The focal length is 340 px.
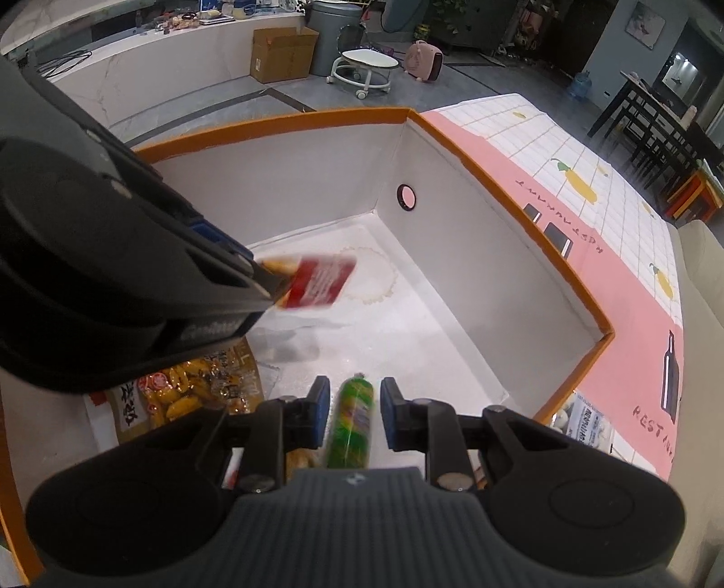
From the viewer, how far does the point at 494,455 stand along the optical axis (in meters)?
0.07

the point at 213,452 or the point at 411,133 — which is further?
the point at 411,133

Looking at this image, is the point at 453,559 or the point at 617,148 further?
the point at 617,148

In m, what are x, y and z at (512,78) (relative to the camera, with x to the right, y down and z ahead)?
(1.452, -2.129, 2.401)

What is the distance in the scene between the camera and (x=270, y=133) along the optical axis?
18.0 cm

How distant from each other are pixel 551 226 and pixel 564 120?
2720mm

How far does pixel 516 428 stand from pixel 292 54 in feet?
5.24

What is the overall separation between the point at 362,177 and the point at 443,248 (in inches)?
3.40

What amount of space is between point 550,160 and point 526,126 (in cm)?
12.4

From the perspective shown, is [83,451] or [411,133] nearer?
[83,451]

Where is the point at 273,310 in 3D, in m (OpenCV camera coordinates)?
(-0.060, 0.003, 0.238)

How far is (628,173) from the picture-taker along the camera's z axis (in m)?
2.07

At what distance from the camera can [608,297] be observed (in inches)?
13.52

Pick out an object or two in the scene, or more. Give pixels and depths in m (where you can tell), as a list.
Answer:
- red snack packet [321, 281]
- green sausage stick [353, 420]
- white packet [583, 420]: 0.226 m
- orange-rimmed white box [281, 120]: 0.177 m
- yellow snack bag [198, 393]: 0.167 m

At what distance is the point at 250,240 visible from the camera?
25.3 centimetres

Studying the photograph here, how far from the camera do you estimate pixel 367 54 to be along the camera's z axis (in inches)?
47.49

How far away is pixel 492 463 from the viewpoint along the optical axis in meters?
0.07

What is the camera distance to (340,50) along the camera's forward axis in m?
1.23
